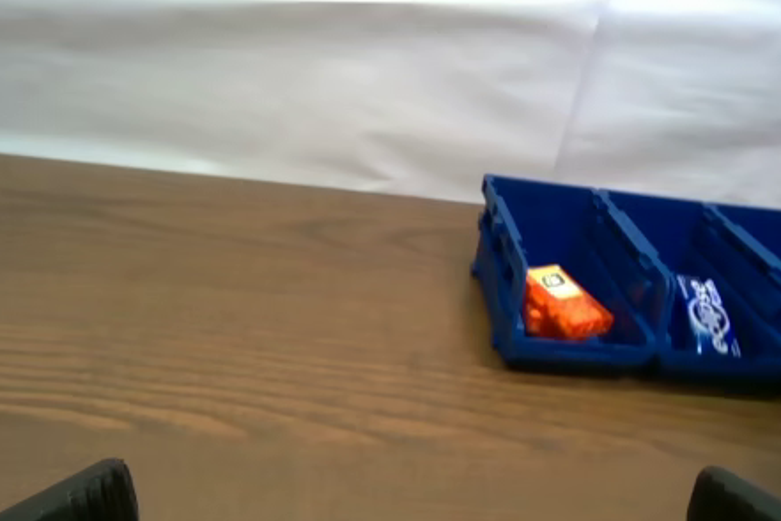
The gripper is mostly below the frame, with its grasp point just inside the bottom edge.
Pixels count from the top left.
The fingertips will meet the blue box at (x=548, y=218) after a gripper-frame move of 10 cm right, 9 cm down and 40 cm forward.
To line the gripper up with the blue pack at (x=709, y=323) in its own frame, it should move 20 cm right and 13 cm down.
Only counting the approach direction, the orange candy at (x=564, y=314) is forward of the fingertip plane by 27 cm.
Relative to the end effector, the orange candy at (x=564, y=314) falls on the right.
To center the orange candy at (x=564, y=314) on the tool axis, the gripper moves 9 cm right and 11 cm down.
